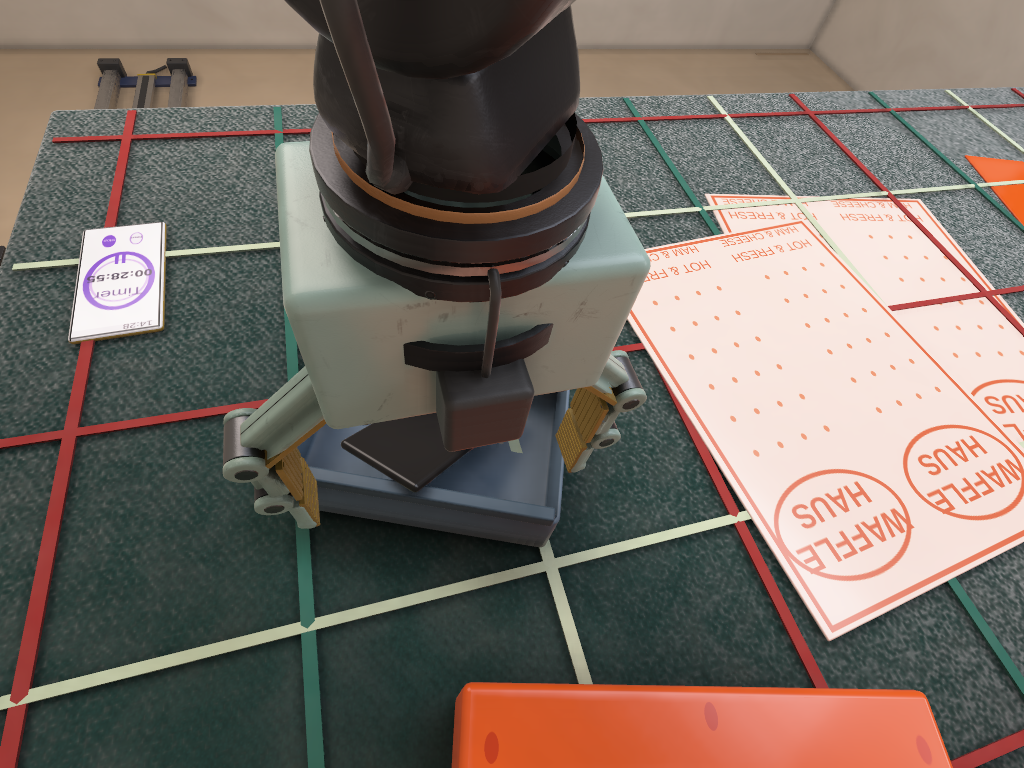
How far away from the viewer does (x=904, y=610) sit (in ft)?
1.482

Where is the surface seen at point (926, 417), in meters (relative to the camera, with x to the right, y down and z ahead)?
(0.447, 0.036, 0.566)

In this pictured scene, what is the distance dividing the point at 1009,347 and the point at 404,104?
827 mm

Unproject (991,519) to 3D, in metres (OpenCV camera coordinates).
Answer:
(0.462, 0.131, 0.505)

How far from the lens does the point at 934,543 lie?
0.484 meters

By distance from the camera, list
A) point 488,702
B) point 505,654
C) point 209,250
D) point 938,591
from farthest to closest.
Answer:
point 209,250 > point 938,591 > point 505,654 > point 488,702

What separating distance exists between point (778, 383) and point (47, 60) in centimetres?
276.6

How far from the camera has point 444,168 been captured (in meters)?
0.128

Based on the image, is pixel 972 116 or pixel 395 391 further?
pixel 972 116

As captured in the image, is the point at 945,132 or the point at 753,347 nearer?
the point at 753,347

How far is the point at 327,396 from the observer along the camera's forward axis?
18.7cm

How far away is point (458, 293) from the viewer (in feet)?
0.506

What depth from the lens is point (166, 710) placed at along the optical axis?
0.353 meters

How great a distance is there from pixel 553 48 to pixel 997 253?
932mm

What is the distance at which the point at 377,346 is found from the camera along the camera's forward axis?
0.171 m

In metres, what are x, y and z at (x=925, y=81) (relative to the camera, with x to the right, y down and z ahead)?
(1.846, -1.351, 2.343)

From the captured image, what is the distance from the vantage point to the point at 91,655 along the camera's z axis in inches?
14.36

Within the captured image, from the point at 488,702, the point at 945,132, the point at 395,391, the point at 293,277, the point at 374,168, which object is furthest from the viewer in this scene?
the point at 945,132

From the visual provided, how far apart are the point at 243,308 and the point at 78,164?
31.9 centimetres

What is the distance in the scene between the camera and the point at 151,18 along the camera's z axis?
2026 millimetres

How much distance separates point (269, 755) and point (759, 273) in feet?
2.252

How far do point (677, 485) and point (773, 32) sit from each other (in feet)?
10.529

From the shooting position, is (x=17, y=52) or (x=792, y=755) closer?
(x=792, y=755)
